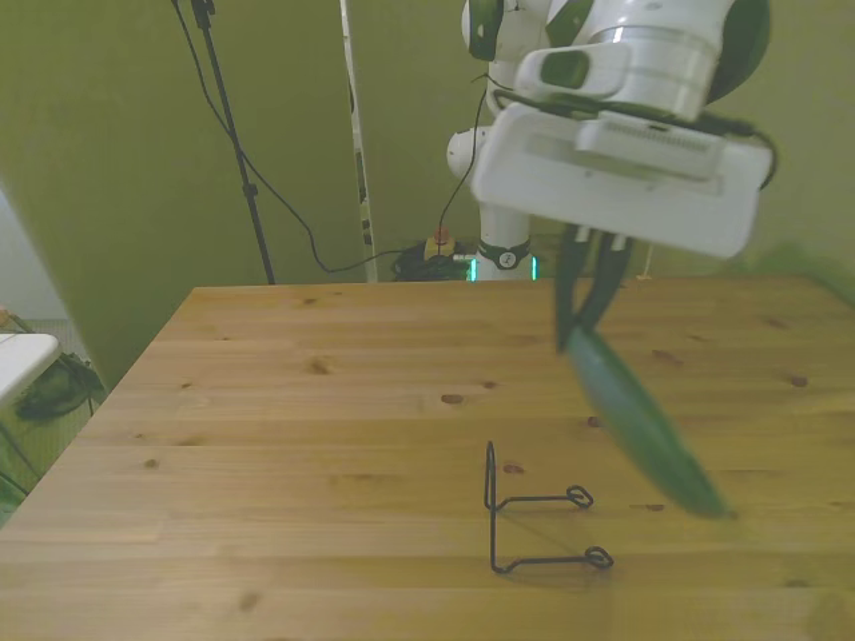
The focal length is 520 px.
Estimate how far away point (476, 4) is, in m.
0.73
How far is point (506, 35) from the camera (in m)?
0.74
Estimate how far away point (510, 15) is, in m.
0.72
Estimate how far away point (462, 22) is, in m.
0.76
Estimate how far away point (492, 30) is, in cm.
73.6
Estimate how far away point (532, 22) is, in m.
0.73
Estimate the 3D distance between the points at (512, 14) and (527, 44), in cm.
4.8
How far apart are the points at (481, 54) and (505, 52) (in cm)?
3.5
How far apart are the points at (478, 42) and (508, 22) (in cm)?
4.8
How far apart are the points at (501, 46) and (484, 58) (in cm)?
3.5
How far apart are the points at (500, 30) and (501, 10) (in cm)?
2.5
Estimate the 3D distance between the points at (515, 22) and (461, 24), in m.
0.08
